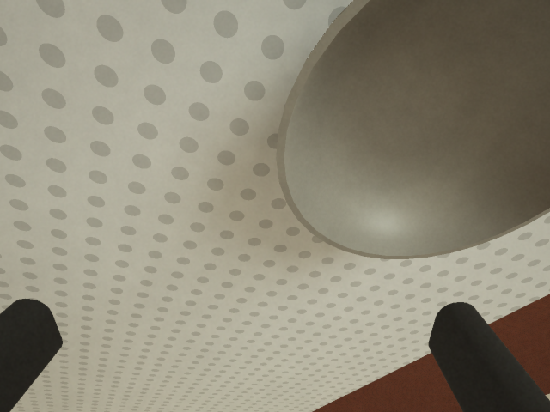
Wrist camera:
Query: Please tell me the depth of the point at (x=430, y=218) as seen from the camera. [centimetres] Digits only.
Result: 16.6
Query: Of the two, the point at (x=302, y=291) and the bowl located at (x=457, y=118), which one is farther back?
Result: point at (x=302, y=291)
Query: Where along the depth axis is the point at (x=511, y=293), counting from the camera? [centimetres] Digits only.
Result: 27.4
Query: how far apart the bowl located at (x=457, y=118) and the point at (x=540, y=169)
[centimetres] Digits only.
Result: 4.5
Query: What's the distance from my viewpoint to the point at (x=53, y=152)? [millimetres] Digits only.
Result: 156
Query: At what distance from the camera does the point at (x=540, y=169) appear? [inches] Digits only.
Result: 5.5
